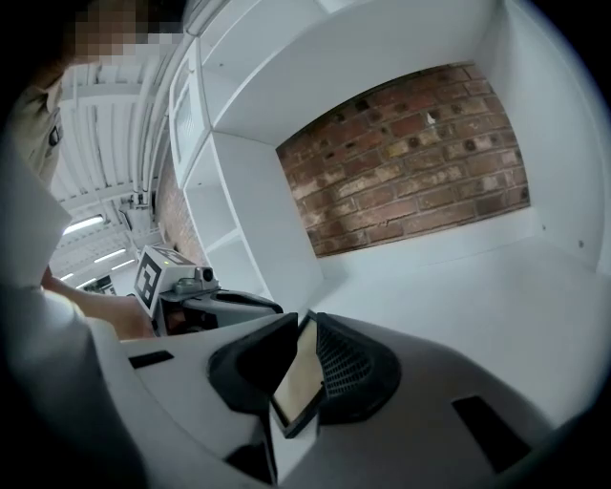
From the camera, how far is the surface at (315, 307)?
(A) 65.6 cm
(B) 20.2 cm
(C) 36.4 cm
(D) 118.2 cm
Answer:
C
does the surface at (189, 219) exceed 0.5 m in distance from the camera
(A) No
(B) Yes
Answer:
B
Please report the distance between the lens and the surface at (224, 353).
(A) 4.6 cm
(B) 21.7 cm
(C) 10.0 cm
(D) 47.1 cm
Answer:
A
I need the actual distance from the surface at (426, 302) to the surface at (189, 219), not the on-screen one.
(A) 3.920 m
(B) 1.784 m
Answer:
B
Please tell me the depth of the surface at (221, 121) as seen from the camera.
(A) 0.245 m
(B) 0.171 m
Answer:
A
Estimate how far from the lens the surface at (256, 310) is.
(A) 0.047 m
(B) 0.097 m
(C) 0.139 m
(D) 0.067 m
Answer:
C
